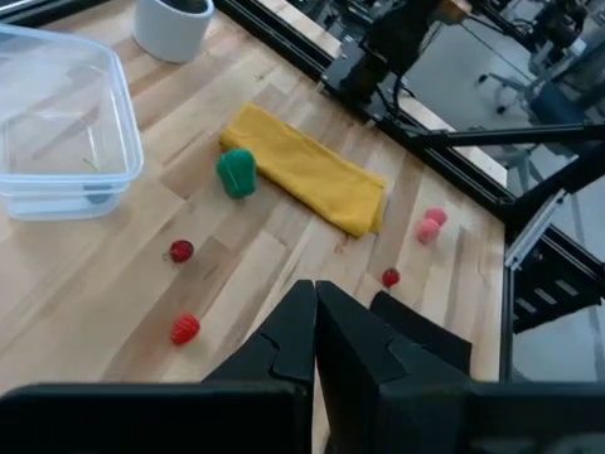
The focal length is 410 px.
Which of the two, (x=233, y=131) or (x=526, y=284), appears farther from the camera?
(x=526, y=284)

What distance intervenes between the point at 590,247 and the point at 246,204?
9.542 feet

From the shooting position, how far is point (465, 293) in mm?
596

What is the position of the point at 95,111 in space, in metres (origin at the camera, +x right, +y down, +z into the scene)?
(-0.234, -0.130, 0.449)

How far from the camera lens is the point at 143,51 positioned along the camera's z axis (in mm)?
544

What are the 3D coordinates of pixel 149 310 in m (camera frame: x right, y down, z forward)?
(-0.140, 0.077, 0.365)

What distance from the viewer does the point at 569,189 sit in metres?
0.675

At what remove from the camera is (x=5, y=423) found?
3.3 cm

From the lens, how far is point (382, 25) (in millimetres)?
625

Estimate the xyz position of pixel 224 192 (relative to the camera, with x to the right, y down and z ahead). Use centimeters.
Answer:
(-9.2, -4.1, 48.1)

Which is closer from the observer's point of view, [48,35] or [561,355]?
[48,35]

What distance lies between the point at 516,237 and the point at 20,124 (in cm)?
75.0

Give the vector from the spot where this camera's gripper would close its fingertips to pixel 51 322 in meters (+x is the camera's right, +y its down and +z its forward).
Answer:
(-0.211, 0.058, 0.212)

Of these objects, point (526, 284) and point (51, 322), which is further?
point (526, 284)

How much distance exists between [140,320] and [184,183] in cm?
16.9

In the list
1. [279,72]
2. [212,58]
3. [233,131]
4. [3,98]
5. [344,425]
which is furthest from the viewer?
[279,72]

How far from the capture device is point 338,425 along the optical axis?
80 millimetres

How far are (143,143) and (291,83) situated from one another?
0.304m

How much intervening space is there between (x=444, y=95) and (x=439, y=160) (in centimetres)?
249.0

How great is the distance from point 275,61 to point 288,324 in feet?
2.233

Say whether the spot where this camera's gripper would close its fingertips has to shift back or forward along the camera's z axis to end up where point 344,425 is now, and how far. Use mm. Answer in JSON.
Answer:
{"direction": "back", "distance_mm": 33}

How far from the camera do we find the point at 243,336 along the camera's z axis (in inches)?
15.63

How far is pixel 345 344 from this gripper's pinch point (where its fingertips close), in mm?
37

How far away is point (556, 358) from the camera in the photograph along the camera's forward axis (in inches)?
81.19

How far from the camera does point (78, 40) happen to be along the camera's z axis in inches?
14.86

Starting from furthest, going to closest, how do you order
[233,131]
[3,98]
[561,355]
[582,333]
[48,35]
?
[582,333] → [561,355] → [233,131] → [3,98] → [48,35]

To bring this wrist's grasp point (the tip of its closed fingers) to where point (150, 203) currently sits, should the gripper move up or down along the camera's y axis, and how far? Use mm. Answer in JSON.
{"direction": "up", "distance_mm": 45}
